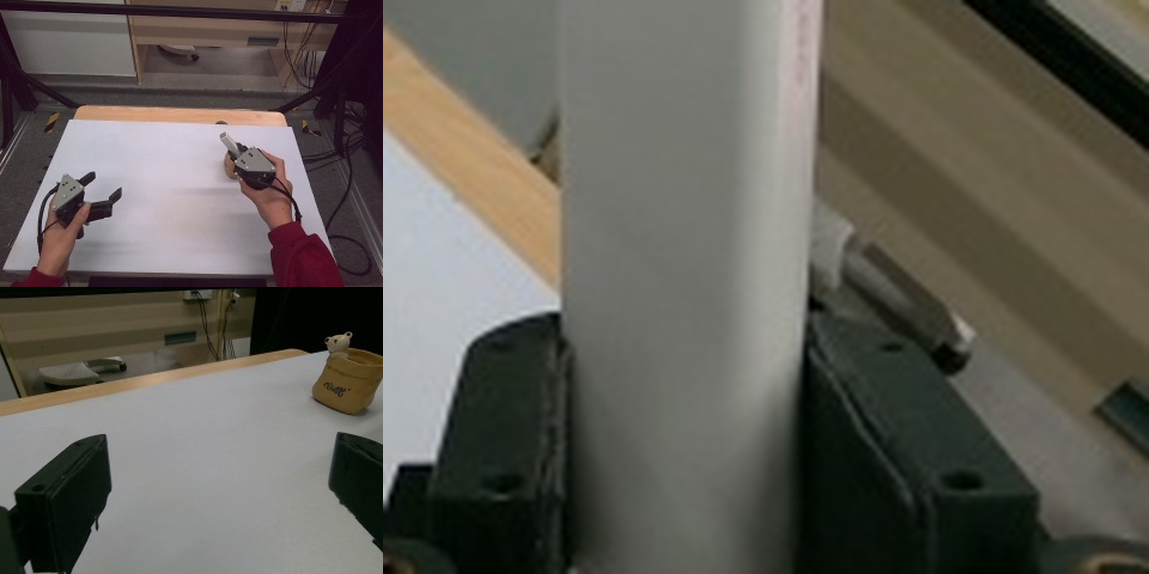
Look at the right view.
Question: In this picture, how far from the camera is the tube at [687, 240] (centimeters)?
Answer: 7.8 cm

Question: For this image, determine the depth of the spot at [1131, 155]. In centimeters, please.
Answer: 129.7 cm

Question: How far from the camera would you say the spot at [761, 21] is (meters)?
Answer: 0.078 m

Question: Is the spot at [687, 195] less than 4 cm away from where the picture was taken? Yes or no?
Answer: no

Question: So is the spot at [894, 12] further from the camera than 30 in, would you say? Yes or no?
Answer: yes

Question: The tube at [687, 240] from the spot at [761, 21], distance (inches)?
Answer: 0.6 in

